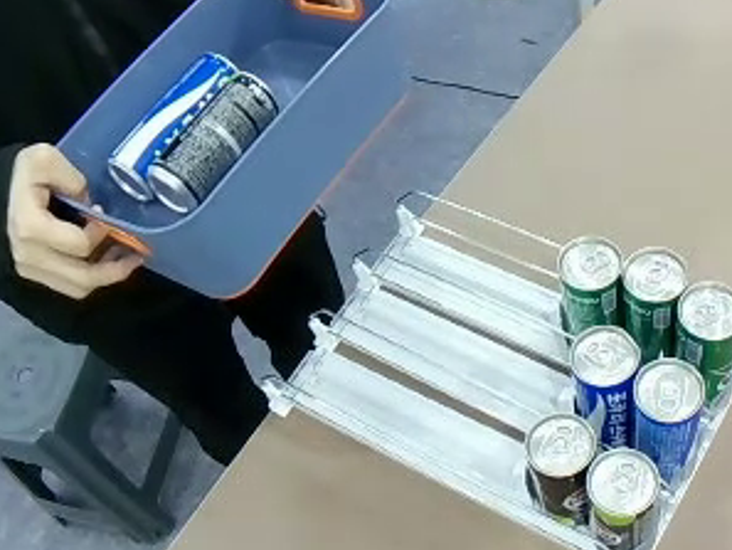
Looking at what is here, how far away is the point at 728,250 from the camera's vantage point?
81.1cm

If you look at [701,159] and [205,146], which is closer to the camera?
[205,146]

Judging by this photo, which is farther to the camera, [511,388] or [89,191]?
[511,388]

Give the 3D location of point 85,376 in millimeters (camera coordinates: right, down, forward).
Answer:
(-520, 174, 1574)

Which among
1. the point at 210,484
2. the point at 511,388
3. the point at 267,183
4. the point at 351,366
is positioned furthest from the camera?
the point at 210,484

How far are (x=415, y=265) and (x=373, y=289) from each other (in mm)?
49

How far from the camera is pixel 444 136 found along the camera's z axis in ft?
7.430

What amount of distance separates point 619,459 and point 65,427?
1.201 meters

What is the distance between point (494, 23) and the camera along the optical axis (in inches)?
96.13

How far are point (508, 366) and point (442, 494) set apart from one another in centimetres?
13.3

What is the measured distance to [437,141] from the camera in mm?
2257

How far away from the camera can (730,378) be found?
713 millimetres

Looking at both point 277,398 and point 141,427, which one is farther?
point 141,427

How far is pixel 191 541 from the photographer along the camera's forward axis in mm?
784

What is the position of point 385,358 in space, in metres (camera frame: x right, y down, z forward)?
(0.018, 0.078, 0.834)

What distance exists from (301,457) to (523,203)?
0.343m

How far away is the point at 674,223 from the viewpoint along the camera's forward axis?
84.4cm

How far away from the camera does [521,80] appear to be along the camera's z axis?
2289 millimetres

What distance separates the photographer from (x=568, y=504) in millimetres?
643

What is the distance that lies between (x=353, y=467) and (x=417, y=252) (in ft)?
0.766

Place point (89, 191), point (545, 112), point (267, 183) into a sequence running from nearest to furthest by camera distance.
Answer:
point (267, 183), point (89, 191), point (545, 112)

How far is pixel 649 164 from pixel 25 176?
23.99 inches

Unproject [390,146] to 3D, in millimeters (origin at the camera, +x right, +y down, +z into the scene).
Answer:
(59, -332, 2283)
